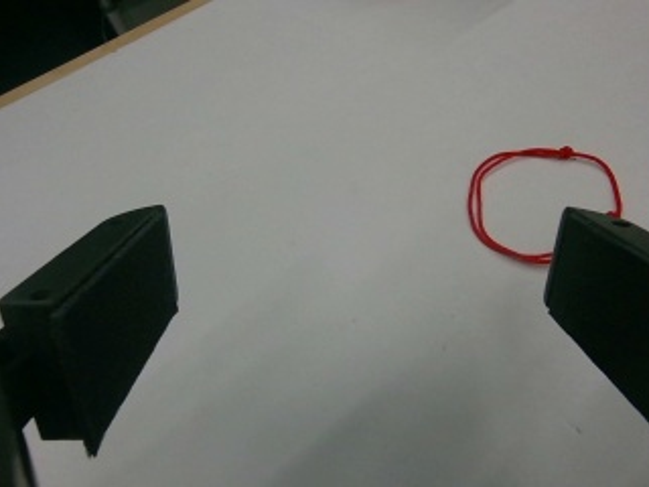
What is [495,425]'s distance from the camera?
114mm

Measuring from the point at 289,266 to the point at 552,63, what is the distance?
162mm

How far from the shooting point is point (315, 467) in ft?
0.389

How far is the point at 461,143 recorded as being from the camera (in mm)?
188

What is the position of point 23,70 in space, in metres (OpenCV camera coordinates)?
(-0.999, -0.576, 1.465)

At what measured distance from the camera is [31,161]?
10.76 inches

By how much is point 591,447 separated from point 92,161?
0.268m

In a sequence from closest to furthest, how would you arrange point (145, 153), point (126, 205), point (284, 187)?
point (284, 187) < point (126, 205) < point (145, 153)

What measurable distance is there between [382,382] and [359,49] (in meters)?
0.209

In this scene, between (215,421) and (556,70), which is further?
(556,70)

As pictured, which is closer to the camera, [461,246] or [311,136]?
[461,246]

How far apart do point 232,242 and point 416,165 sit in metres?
0.084

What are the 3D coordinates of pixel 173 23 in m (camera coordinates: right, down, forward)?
(-0.129, -0.188, 0.376)

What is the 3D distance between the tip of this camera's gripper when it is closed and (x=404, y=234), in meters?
0.056

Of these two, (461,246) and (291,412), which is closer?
(291,412)

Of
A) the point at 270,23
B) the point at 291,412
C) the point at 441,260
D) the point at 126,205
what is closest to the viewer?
the point at 291,412

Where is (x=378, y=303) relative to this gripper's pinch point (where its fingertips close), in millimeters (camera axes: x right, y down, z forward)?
(7, 18, 36)

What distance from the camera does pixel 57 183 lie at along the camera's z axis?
0.818ft

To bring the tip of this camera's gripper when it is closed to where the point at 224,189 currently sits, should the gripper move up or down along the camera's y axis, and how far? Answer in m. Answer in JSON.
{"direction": "up", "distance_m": 0.027}

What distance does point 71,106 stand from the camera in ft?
1.026

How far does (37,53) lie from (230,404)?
1.740 meters

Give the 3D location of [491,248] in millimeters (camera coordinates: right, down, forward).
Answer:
(57, 2, 149)

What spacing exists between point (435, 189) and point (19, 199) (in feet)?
0.744

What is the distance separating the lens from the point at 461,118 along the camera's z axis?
0.654 ft

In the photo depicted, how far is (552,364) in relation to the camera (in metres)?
0.120

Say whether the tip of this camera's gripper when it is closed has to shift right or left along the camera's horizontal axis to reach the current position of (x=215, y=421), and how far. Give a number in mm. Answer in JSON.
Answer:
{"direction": "left", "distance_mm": 45}

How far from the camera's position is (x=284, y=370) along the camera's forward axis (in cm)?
14.0
